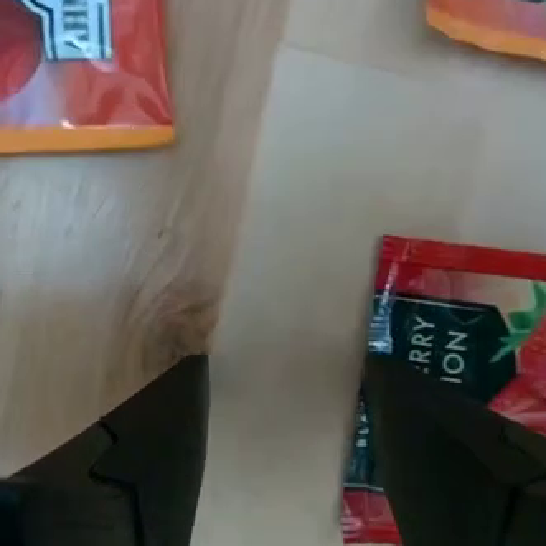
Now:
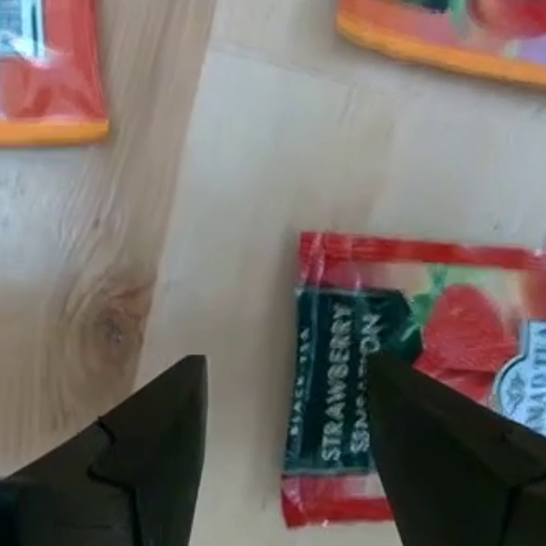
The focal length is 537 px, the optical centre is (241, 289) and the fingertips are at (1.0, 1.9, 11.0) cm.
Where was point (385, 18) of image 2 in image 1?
[478, 10]
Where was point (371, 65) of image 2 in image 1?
[461, 62]
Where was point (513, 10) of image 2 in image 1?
out of view
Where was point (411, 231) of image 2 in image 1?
[507, 242]
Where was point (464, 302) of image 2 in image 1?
out of view
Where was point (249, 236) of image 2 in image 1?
[323, 249]
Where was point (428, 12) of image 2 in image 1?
[525, 1]
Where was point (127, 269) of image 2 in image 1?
[193, 283]
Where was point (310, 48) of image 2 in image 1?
[392, 46]
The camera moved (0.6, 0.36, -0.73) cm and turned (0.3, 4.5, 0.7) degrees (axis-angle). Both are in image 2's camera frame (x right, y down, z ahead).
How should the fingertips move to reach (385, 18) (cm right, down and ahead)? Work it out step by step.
In image 1: (478, 10)
Lens distortion: small
Corrected for the turn = (478, 10) rotated by (-0.3, -4.5, -0.7) degrees = (425, 19)
Parallax in x = 425 - 385 = 40 px
Pixels from centre = 425 - 241 = 184 px
Depth = (focal length × move right - pixels from centre × move ahead) / parallax = (537 × 0.6 - 184 × (-0.73)) / 40 = (322.2 - (-134.32)) / 40 = 456.52 / 40 = 11.4 cm
Right of the camera = (x - centre x) × depth / focal length = (385 - 241) × 11.4 / 537 = 3.1 cm
Down from the camera = (y - centre y) × depth / focal length = (18 - 289) × 11.4 / 537 = -5.8 cm
From the fingertips = (right, down, depth) - fingertips = (3.1, -5.8, 11.4) - (1.0, 1.9, 11.0) = (2.1, -7.7, 0.4) cm
Would closing now pinch that exact spot? no
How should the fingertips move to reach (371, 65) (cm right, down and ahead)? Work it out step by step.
In image 1: (461, 62)
Lens distortion: small
Corrected for the turn = (461, 62) rotated by (-0.3, -4.5, -0.7) degrees = (410, 69)
Parallax in x = 410 - 371 = 39 px
Pixels from centre = 410 - 241 = 169 px
Depth = (focal length × move right - pixels from centre × move ahead) / parallax = (537 × 0.6 - 169 × (-0.73)) / 39 = (322.2 - (-123.37)) / 39 = 445.57 / 39 = 11.4 cm
Right of the camera = (x - centre x) × depth / focal length = (371 - 241) × 11.4 / 537 = 2.8 cm
Down from the camera = (y - centre y) × depth / focal length = (65 - 289) × 11.4 / 537 = -4.8 cm
From the fingertips = (right, down, depth) - fingertips = (2.8, -4.8, 11.4) - (1.0, 1.9, 11.0) = (1.8, -6.7, 0.4) cm
Would closing now pinch that exact spot? no
